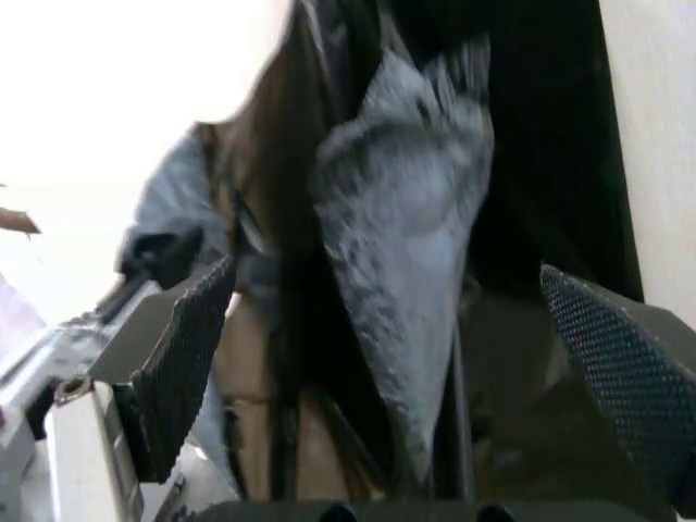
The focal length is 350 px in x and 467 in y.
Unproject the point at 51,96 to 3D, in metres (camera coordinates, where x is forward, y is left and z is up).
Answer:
(0.423, 0.349, 0.149)

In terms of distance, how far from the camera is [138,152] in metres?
0.418

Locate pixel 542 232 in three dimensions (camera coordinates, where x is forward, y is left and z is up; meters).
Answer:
(0.271, -0.154, 0.017)

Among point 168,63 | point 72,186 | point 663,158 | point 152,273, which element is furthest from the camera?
point 72,186

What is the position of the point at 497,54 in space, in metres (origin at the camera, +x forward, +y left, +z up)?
(0.236, -0.104, 0.104)

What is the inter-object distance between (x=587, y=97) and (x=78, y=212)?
23.67 inches

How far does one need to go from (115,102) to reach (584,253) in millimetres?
476

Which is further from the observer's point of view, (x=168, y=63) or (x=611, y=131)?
(x=168, y=63)

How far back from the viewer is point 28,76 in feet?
1.387

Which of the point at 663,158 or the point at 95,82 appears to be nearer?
the point at 663,158

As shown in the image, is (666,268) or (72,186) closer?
(666,268)

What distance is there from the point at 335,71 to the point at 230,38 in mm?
119

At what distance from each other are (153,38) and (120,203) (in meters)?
0.193

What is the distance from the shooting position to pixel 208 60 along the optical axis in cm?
33.8

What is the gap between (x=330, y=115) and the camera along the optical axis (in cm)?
27.6

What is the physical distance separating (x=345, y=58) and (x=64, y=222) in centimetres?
49.0

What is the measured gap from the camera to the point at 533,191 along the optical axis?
0.262 metres

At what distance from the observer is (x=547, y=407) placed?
0.324 meters

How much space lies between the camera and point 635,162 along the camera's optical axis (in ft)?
0.859

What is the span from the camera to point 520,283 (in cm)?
29.0

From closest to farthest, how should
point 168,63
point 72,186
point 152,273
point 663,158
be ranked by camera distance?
point 152,273, point 663,158, point 168,63, point 72,186

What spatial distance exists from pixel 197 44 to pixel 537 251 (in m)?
0.332

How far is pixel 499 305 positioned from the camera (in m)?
0.299
